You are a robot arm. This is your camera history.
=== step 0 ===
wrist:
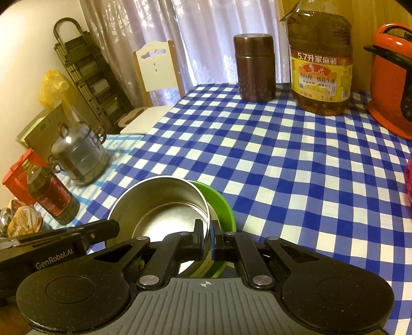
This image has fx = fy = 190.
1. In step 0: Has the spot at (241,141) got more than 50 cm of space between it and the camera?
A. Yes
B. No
B. No
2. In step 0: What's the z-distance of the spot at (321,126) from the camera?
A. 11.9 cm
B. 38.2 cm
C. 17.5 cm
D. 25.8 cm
B. 38.2 cm
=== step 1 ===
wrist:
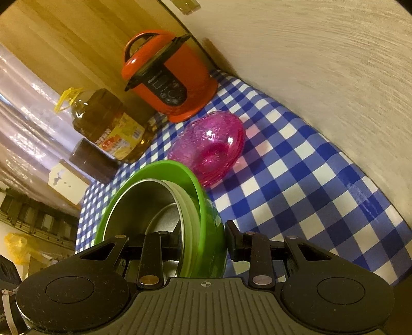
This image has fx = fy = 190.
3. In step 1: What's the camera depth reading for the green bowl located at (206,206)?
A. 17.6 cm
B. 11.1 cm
B. 11.1 cm
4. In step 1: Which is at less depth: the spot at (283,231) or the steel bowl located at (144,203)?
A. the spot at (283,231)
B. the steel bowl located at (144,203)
B. the steel bowl located at (144,203)
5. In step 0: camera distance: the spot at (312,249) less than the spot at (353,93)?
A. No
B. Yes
B. Yes
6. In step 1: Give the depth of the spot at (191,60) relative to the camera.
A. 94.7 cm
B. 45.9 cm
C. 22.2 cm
B. 45.9 cm
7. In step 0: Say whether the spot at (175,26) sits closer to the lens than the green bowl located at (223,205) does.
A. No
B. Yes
A. No
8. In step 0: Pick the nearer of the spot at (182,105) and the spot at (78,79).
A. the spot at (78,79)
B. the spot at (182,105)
B. the spot at (182,105)
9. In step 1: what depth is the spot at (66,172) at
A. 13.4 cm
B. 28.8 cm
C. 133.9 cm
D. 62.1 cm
C. 133.9 cm
